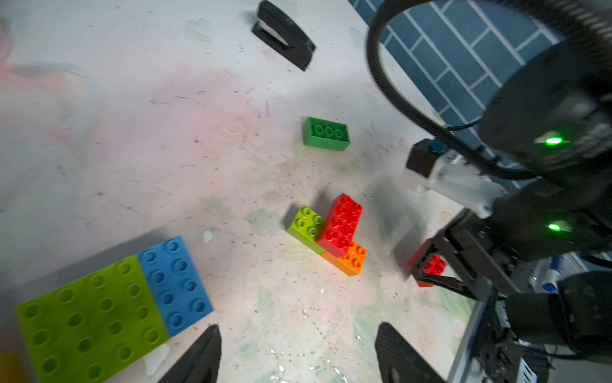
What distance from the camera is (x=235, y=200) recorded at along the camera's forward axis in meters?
0.240

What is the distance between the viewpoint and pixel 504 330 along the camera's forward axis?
1.043ft

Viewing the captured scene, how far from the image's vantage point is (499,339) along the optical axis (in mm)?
309

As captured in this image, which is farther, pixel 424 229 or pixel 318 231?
pixel 424 229

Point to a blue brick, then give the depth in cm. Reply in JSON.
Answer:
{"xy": [175, 285], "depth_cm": 16.2}

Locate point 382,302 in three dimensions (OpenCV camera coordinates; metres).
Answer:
(0.104, 0.114, 0.268)

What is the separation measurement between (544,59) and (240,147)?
257 millimetres

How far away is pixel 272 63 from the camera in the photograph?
0.333 metres

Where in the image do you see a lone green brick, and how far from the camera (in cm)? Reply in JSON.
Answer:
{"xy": [326, 133], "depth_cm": 29.9}

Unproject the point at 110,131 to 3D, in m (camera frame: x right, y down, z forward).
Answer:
(-0.191, -0.070, 0.217)

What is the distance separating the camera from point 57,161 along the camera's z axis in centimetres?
19.3

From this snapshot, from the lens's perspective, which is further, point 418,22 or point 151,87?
point 418,22

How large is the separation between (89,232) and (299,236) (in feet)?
0.626

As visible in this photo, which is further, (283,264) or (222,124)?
(222,124)

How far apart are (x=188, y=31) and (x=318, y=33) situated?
23.2 cm

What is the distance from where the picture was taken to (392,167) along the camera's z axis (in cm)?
36.1

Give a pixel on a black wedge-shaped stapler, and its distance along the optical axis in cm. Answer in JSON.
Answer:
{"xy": [283, 34], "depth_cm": 31.9}

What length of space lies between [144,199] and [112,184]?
0.100ft

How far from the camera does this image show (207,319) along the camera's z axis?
195mm

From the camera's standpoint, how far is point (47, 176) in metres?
0.187
